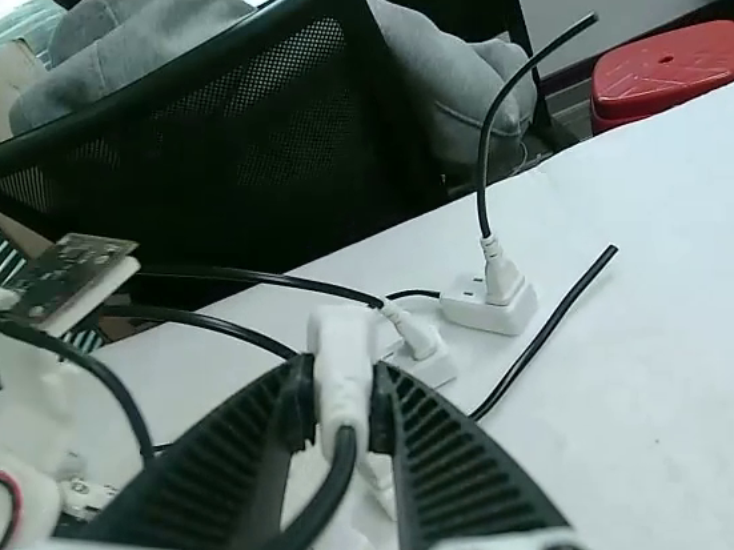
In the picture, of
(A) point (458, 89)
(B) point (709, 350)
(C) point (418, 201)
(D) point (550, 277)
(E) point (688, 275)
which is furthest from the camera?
(C) point (418, 201)

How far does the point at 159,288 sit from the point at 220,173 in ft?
0.69

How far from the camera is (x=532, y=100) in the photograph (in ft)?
2.32

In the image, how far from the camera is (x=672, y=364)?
0.28 m

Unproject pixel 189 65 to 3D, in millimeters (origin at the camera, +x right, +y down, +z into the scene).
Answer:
(-151, -178, 515)

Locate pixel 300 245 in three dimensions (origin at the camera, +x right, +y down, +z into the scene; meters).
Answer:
(-0.075, -0.033, 0.674)

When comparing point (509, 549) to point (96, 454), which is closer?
point (509, 549)

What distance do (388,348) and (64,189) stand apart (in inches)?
16.65

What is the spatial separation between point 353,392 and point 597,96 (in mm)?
950

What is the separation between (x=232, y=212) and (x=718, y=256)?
451 millimetres

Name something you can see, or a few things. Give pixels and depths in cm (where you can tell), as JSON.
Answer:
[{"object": "white plug", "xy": [337, 336]}, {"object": "short loose cord", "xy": [548, 324]}, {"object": "seated plug", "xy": [497, 272], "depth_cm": 32.3}]

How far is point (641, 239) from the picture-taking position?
353 millimetres

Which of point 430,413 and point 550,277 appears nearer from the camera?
point 430,413

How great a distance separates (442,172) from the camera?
68.4 cm

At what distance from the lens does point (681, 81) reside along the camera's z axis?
87.7cm

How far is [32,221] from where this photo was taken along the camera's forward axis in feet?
2.11

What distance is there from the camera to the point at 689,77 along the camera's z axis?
87.4cm

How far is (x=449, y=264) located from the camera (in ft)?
1.36
